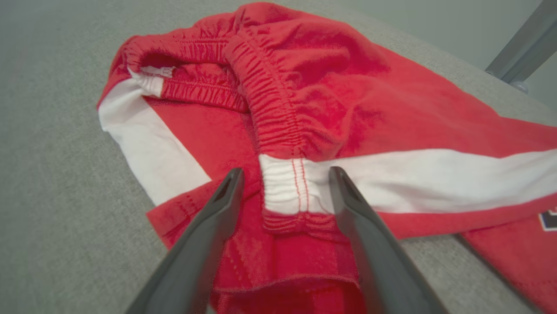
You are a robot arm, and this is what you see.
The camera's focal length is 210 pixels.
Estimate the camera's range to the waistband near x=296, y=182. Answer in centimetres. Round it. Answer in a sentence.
The distance from the camera to the waistband near x=296, y=182 is 10 centimetres.

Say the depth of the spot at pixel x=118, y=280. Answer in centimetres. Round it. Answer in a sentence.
The camera is separated from the spot at pixel x=118, y=280 by 10 centimetres.

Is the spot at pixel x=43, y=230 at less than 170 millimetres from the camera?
Yes

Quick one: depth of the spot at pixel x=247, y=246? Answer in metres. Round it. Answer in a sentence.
Measured from the camera, the spot at pixel x=247, y=246 is 0.10 metres away.

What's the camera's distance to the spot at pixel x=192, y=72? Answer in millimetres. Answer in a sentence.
The distance between the lens and the spot at pixel x=192, y=72 is 139 millimetres.

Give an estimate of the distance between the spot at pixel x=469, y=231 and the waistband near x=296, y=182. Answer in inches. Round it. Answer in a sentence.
Measured point to point, the spot at pixel x=469, y=231 and the waistband near x=296, y=182 are 3 inches apart.

